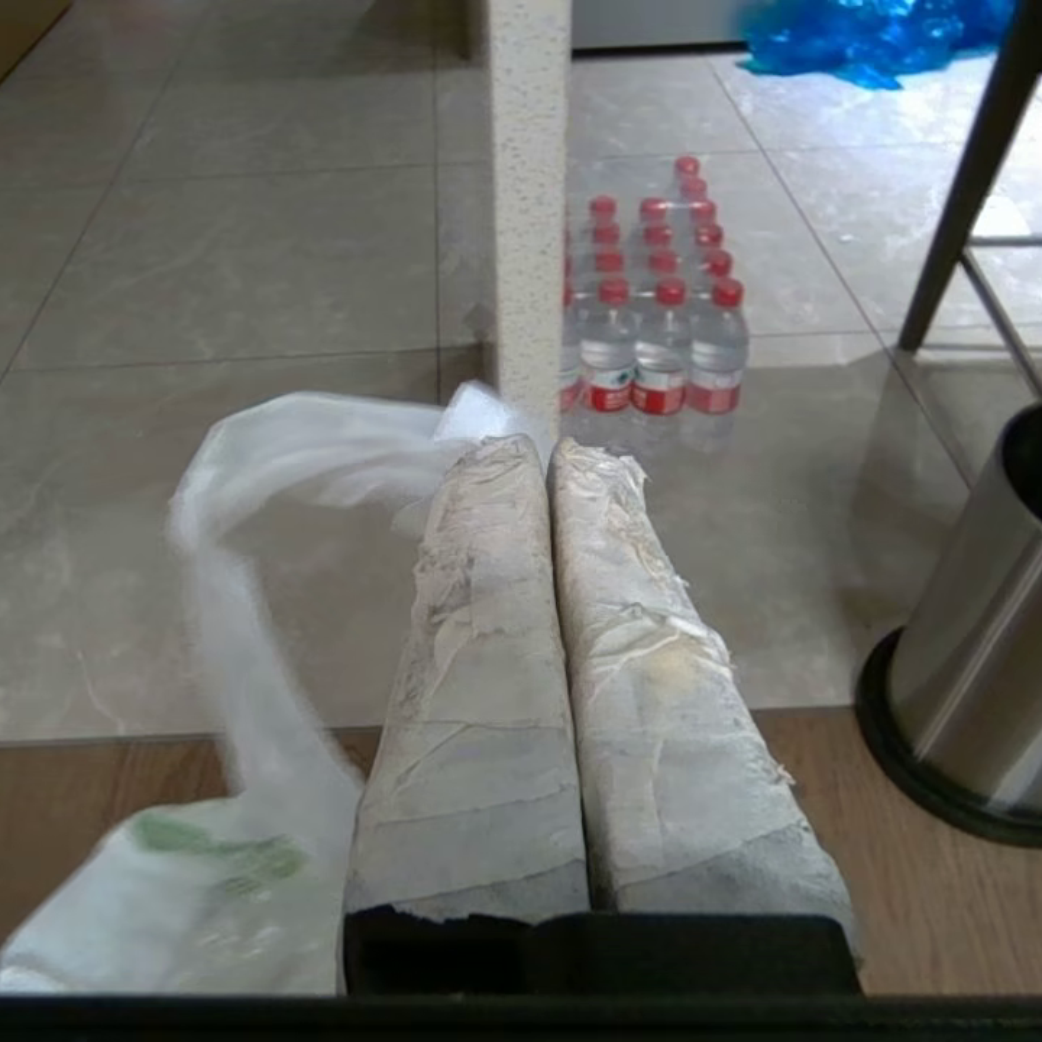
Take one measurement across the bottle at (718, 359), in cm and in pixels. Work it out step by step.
Real size ~ 15.0 cm
Opposite edges: (713, 412), (726, 278)
Size in the image = sqrt((726 - 713)**2 + (412 - 278)**2) = 135 px
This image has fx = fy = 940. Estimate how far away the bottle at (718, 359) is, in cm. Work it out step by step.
Depth = focal length * real size / size in the image = 940 * 15.0 / 135 = 104.4 cm
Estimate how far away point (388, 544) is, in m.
1.035
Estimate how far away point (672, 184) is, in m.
1.184
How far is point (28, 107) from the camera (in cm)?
205.3
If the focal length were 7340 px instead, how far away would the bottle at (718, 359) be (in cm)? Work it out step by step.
Depth = focal length * real size / size in the image = 7340 * 15.0 / 135 = 815.6 cm
